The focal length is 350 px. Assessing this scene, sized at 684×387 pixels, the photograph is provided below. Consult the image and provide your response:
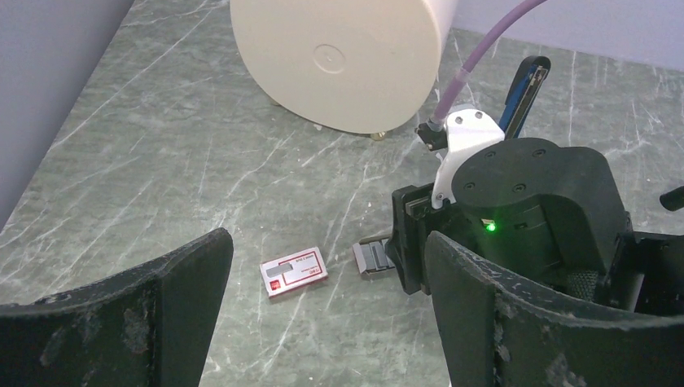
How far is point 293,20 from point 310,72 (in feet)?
0.21

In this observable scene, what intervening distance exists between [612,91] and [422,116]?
0.38 m

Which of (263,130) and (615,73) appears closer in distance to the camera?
(263,130)

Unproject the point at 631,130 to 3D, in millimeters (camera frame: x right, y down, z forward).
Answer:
(485, -105, 583)

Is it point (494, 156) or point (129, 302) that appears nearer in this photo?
point (129, 302)

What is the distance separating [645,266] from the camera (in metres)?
0.19

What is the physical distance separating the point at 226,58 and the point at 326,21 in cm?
25.7

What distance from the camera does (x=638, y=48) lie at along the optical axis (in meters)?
0.65

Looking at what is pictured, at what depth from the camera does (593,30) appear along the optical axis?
2.047 feet

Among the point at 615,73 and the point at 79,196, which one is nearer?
the point at 79,196

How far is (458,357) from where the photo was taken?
10.7 cm

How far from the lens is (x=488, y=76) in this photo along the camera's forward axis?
59.5cm

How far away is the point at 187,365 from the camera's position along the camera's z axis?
0.349ft

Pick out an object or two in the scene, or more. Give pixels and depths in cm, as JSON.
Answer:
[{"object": "green light", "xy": [491, 226], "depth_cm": 17.9}]

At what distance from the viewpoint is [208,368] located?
347 millimetres

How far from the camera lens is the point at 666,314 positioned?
0.17 metres

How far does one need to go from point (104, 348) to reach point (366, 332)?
0.34 meters

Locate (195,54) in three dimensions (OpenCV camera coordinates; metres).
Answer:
(-0.222, -0.210, 0.528)
